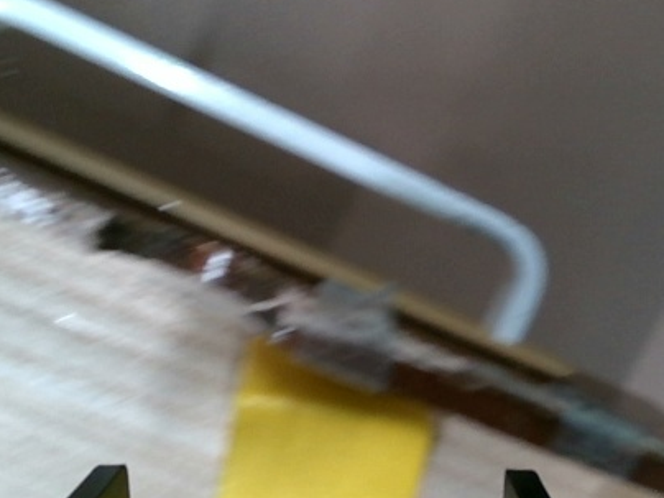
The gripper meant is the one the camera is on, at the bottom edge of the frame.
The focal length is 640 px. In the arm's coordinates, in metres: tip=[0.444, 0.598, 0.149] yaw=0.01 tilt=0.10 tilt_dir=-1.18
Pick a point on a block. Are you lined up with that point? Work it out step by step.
Block: at (318, 492)
Spot straight below the gripper: (323, 485)
Offset right in the picture ≈ -0.002 m
Offset up in the picture ≈ 0.000 m
Picture right, in the arm's axes = (cos(yaw), sin(yaw)) = (cos(0.01), sin(0.01)) = (1.000, 0.010)
Picture up, in the arm's axes = (-sin(yaw), cos(yaw)) = (-0.010, 1.000)
Move = offset right · picture right + offset up · picture up = -0.002 · (1.000, 0.010) + 0.000 · (-0.010, 1.000) = (-0.002, 0.000) m
New position = tip + move = (0.444, 0.598) + (-0.002, 0.000) = (0.442, 0.598) m
Length of the move = √((-0.002)² + 0.000²) = 0.002 m
Lined up (within 0.02 m)? 0.002 < 0.02, so yes
